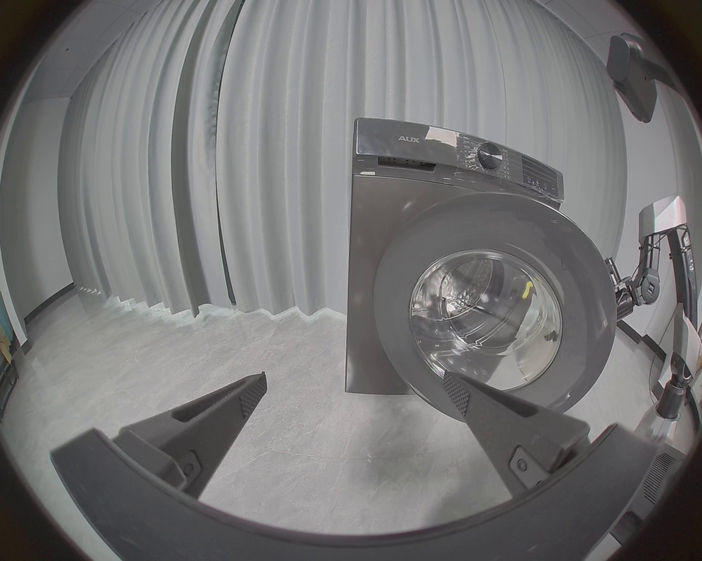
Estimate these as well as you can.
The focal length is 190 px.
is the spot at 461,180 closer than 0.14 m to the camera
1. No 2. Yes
1.
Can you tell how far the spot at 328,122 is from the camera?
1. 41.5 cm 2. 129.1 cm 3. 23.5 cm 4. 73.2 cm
4.
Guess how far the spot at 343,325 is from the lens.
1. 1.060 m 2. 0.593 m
1.
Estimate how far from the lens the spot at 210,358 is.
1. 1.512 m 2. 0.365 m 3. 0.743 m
3.
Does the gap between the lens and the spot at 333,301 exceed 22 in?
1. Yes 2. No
1.
